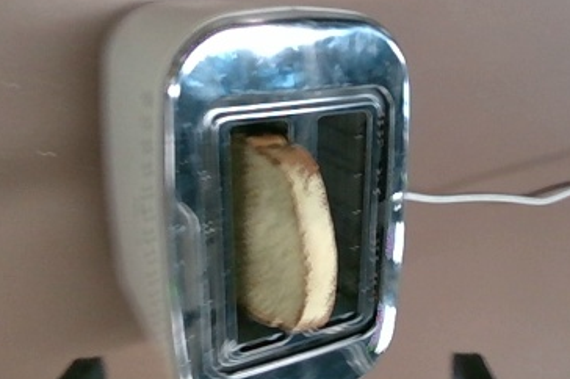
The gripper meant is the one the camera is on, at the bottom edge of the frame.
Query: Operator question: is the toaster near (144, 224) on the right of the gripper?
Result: No.
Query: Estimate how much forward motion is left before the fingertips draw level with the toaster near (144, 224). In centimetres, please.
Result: 19.3 cm.
